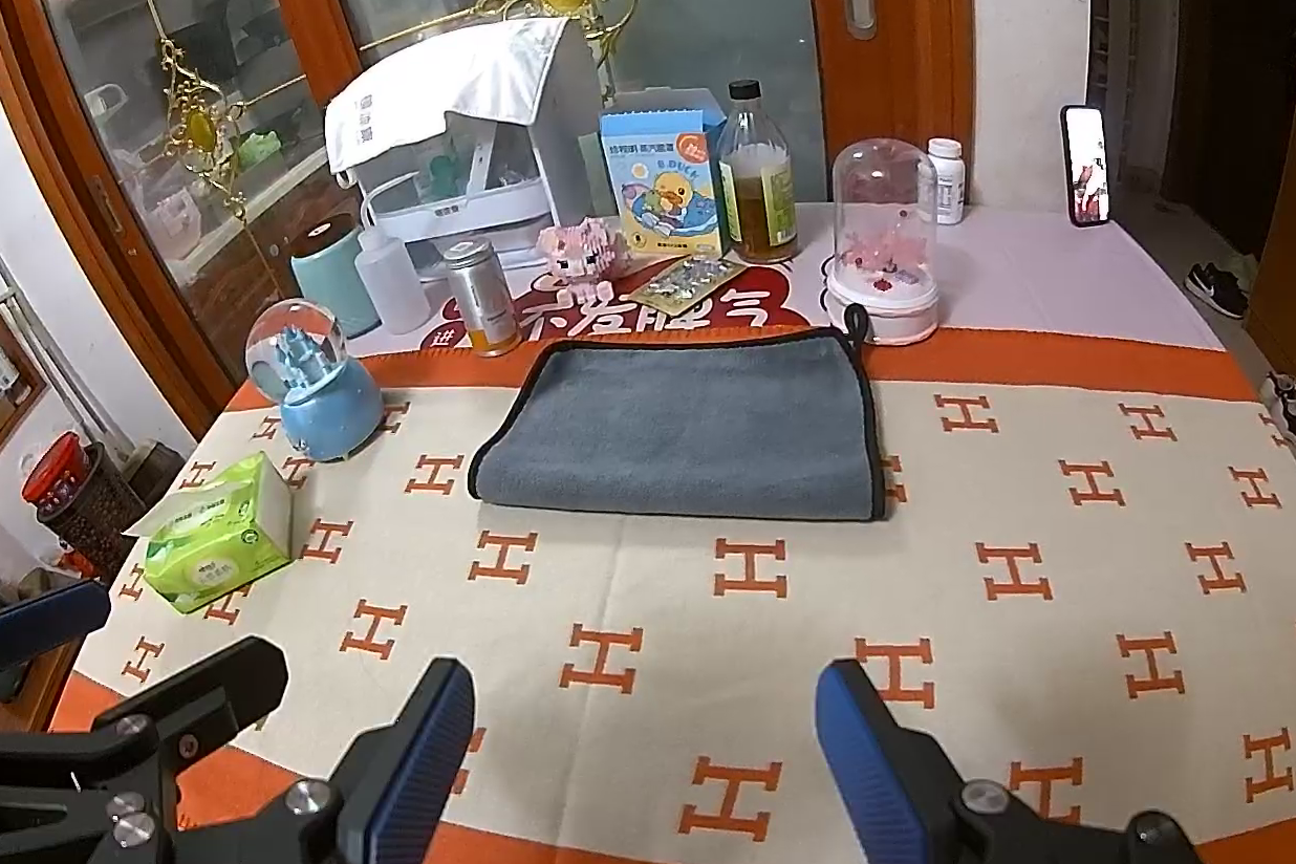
Input: would the pink plush toy at x=580, y=254 be more than 170 millimetres across
Output: no
Input: Find the distance between the metal can at x=475, y=273 and the grey towel at x=767, y=425. (Unit: millimeters) No need to be exact. Write numbers in words.
Output: three hundred six millimetres
Input: Can you tell how far the pink plush toy at x=580, y=254 is from the camera? (Unit: millimeters) No need to be exact. Write numbers in words.
Output: six hundred twenty millimetres
Input: Which has the lower depth value, the grey towel at x=767, y=425 or the metal can at x=475, y=273?
Output: the grey towel
